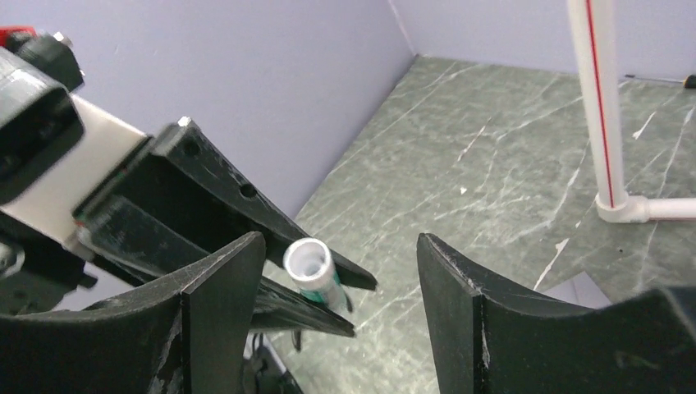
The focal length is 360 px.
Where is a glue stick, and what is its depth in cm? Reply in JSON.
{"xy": [308, 262], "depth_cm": 15.6}
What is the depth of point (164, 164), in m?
0.162
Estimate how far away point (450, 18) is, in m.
0.708
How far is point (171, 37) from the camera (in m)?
0.582
